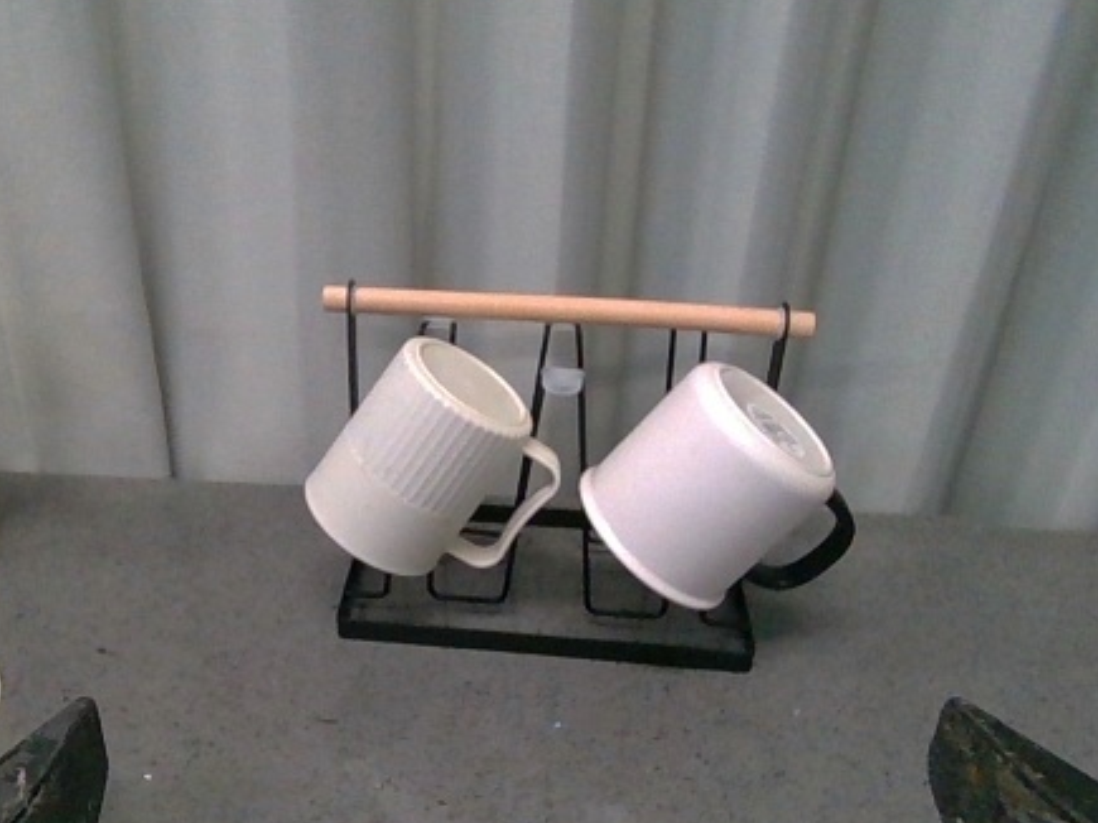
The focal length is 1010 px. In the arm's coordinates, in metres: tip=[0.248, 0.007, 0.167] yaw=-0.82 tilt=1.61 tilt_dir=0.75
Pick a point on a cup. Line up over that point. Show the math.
Cup: at (440, 430)
Where the gripper would land: below the image
Gap right in the image ~ -0.001 m
Gap up in the image ~ 0.351 m
Image right, in the arm's axes = (cos(yaw), sin(yaw)) = (cos(-0.82), sin(-0.82)) = (0.682, -0.731)
Image up, in the arm's axes = (-sin(yaw), cos(yaw)) = (0.731, 0.682)
Move = gap right * image right + gap up * image up = -0.001 * (0.682, -0.731) + 0.351 * (0.731, 0.682) = (0.256, 0.240) m
New position = tip + move = (0.248, 0.007) + (0.256, 0.240) = (0.504, 0.247) m
Length of the move = sqrt(0.256**2 + 0.240**2) = 0.351 m
Lined up already (within 0.02 m)? 0.351 >= 0.02, so no
